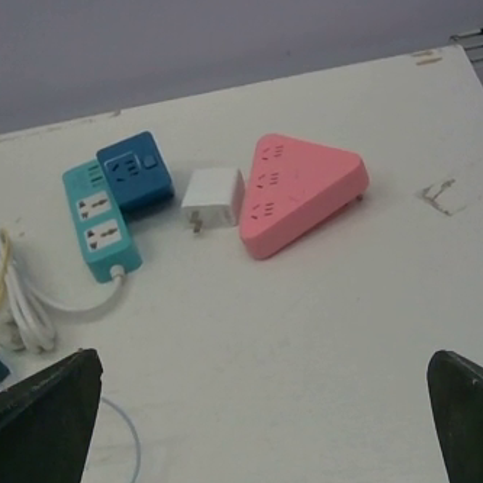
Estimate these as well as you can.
How wide is the plug at (213, 196) where the fingers would close on it?
a: 5.7 centimeters
b: 13.0 centimeters
c: 8.6 centimeters
a: 5.7 centimeters
What's the depth to the plug at (213, 196)?
a: 31.9 centimeters
b: 18.2 centimeters
c: 56.0 centimeters
c: 56.0 centimeters
